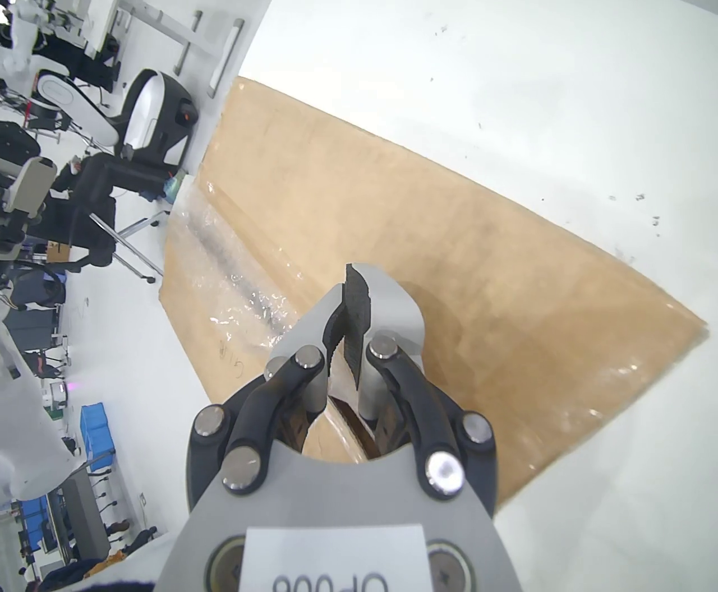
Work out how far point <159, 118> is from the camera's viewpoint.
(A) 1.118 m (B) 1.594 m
B
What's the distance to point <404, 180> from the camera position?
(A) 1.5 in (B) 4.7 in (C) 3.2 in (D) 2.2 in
B
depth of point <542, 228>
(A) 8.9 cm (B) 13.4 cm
A
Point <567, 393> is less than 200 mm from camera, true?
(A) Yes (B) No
A
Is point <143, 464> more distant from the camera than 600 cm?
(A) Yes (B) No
B
